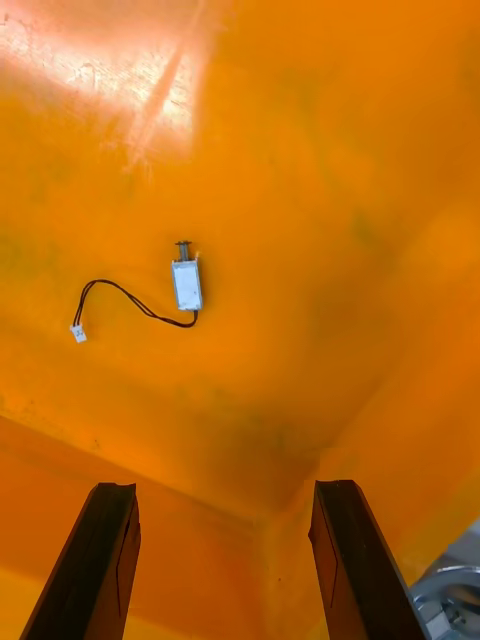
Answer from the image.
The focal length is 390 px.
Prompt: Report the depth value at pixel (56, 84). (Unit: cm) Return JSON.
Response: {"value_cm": 14.8}

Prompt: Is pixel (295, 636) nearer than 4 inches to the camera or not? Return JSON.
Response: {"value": false}

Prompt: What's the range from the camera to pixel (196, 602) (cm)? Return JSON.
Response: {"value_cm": 17.5}

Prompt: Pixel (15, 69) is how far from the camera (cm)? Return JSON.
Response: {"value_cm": 14.6}

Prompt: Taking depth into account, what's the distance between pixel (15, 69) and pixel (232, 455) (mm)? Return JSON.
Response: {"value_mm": 197}

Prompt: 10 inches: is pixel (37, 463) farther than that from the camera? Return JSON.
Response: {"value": false}

